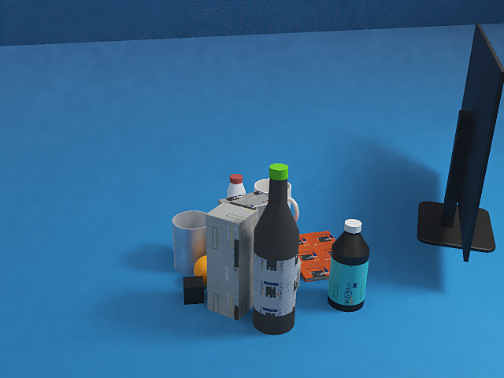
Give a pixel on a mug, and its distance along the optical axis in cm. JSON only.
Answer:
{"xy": [188, 239], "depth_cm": 112.1}

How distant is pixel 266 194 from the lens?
4.203 feet

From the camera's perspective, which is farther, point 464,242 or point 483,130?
point 464,242

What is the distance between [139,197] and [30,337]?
57.5cm

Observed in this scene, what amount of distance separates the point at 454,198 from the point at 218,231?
2.063 ft

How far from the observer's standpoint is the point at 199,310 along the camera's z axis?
1.045 m

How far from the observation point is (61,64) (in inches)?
116.11

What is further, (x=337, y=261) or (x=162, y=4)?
(x=162, y=4)

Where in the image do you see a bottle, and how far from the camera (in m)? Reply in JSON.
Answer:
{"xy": [276, 259], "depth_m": 0.921}

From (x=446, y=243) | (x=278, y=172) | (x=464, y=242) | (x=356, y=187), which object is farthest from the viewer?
(x=356, y=187)

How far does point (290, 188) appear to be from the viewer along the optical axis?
130.2 cm

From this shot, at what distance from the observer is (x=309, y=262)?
1.186m

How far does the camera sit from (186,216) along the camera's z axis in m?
1.185

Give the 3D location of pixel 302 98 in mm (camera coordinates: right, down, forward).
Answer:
(214, -389, 2416)

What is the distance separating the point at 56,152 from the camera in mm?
1782

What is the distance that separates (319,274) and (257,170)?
58.4 cm

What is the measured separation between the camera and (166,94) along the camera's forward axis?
2445 mm

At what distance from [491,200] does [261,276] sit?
0.840 metres

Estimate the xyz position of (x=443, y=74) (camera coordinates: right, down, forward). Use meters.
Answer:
(0.975, -0.582, 2.869)
